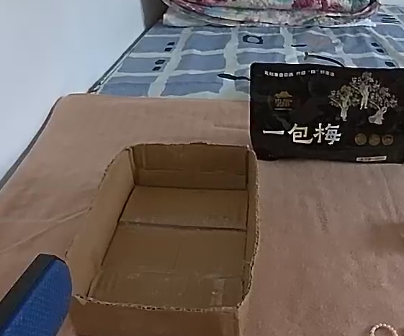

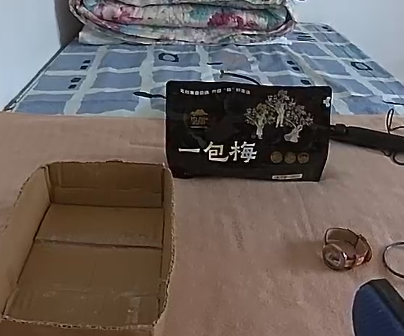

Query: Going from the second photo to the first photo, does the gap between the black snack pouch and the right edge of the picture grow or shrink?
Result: shrink
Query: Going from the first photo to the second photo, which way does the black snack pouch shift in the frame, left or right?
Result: left
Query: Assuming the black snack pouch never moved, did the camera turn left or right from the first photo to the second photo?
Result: right
